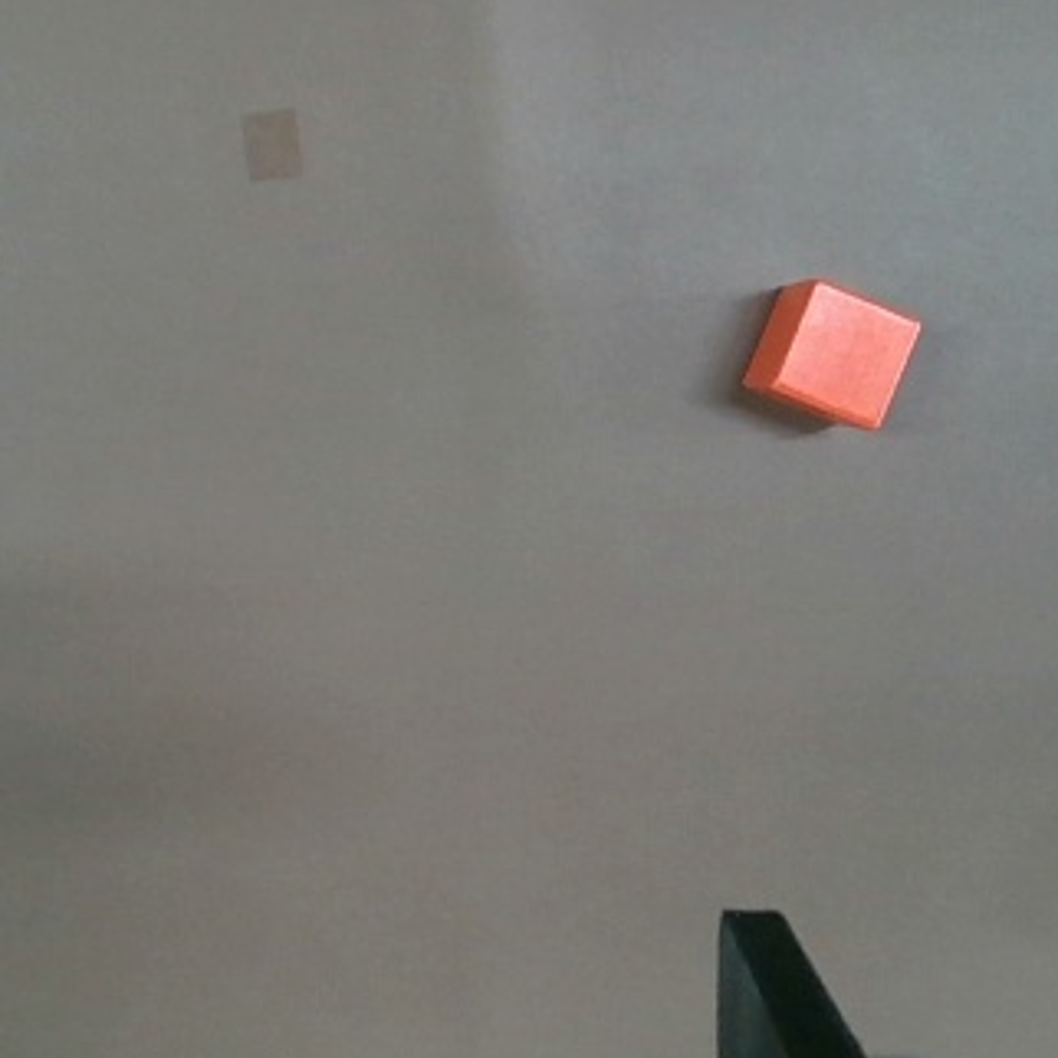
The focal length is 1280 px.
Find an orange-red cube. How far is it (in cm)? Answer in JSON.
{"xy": [832, 353], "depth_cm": 52.6}
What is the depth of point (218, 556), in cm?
57.1
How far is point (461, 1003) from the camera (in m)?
0.59
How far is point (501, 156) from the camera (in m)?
0.56
